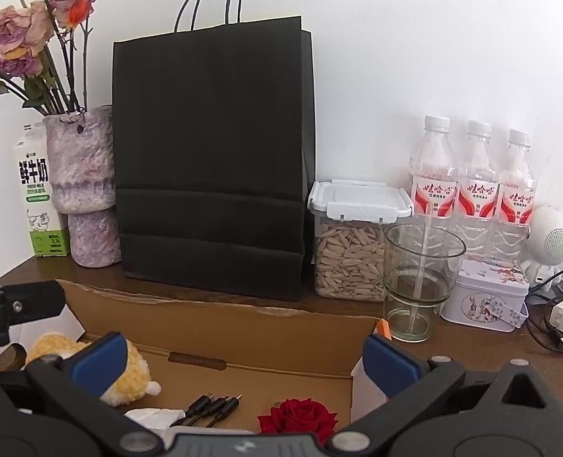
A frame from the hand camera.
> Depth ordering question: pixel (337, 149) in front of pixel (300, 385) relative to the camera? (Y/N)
N
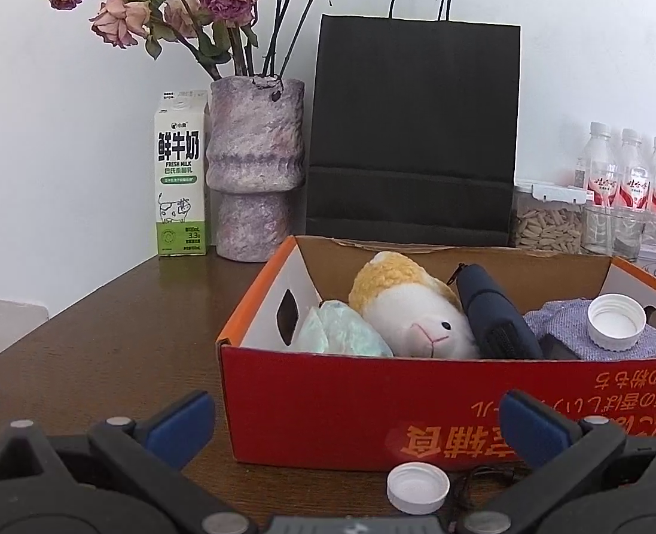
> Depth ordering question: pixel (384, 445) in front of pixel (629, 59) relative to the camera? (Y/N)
Y
